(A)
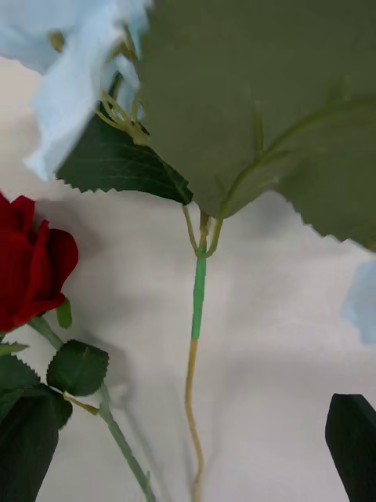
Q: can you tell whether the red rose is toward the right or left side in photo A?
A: Left.
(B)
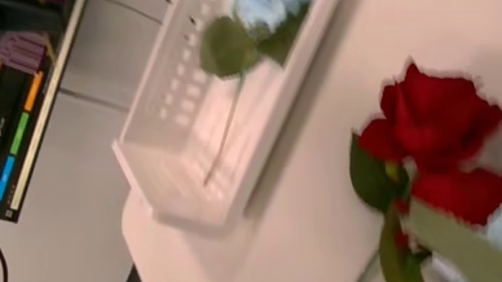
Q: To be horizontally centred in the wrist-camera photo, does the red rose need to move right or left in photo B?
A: Left.
